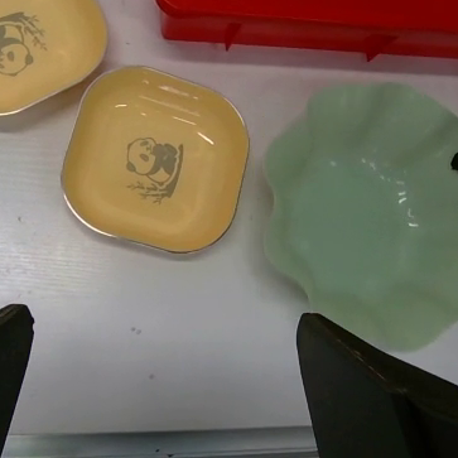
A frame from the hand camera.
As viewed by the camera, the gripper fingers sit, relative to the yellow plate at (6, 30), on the right.
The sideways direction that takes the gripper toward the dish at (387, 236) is right.
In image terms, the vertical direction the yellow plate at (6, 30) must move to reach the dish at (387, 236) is down.
